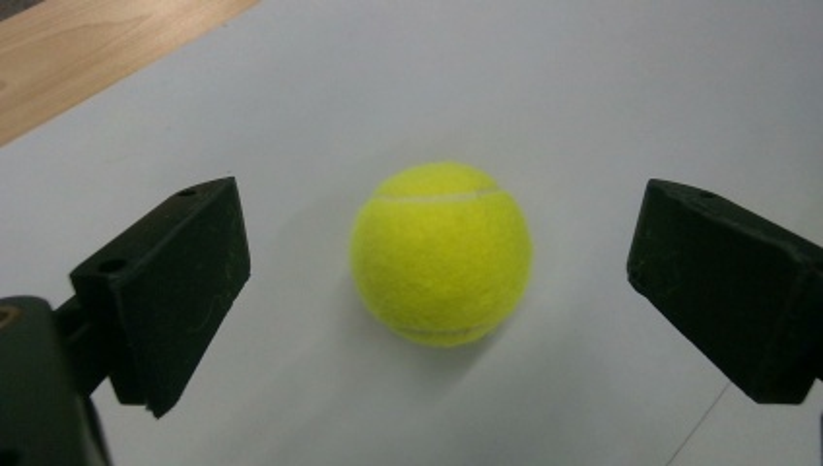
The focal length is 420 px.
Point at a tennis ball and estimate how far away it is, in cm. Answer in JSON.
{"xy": [441, 243], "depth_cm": 12.7}
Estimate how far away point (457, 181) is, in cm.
13.6
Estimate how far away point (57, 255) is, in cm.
17.8
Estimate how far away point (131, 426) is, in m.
0.158
